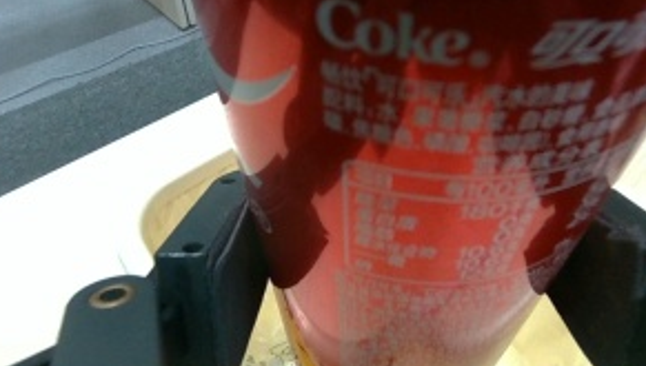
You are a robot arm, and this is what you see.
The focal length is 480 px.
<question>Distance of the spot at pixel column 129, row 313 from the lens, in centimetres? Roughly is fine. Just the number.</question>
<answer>6</answer>
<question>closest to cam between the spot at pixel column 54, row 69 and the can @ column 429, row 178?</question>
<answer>can @ column 429, row 178</answer>
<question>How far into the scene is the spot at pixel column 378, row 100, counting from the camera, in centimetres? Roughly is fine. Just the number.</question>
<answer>4</answer>
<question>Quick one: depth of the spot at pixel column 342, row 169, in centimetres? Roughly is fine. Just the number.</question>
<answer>5</answer>
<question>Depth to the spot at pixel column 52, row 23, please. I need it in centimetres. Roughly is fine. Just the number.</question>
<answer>167</answer>
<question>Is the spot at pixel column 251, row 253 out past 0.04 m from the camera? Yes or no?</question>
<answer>yes</answer>
